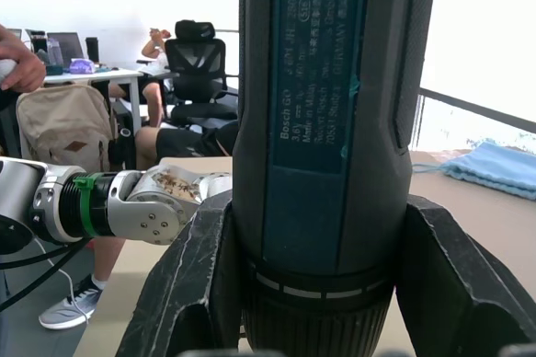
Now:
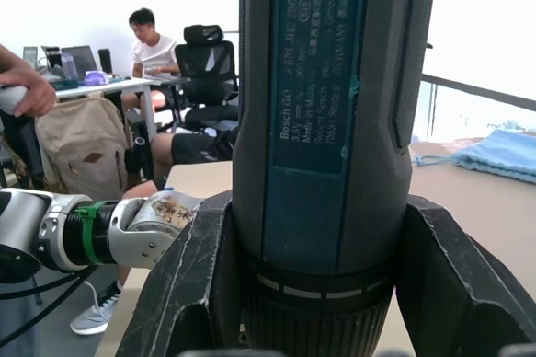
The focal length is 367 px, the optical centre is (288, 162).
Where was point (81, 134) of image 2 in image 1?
[64, 121]
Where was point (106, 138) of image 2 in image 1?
[90, 127]
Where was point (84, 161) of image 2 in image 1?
[65, 149]
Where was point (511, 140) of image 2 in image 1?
[497, 153]
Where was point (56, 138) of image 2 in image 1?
[38, 123]
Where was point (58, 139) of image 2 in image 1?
[40, 124]
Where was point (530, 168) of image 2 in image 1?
[516, 181]
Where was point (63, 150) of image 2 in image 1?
[45, 136]
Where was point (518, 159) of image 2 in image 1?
[504, 172]
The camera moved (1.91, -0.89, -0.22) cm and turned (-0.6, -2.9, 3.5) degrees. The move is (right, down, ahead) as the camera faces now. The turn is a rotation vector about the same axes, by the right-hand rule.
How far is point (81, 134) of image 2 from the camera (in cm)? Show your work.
Match in image 1: (64, 121)
Lens distortion: small
Without the rotation = (64, 121) rotated by (0.6, 2.9, -3.5) degrees = (86, 131)
Parallax in x = 86 - 81 = 5 px, too small to triangulate
Depth by eye ≈ 115.2 cm
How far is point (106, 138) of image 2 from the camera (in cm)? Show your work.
Match in image 1: (90, 127)
Lens distortion: small
Without the rotation = (90, 127) rotated by (0.6, 2.9, -3.5) degrees = (111, 135)
Parallax in x = 111 - 106 = 5 px, too small to triangulate
Depth by eye ≈ 118.8 cm
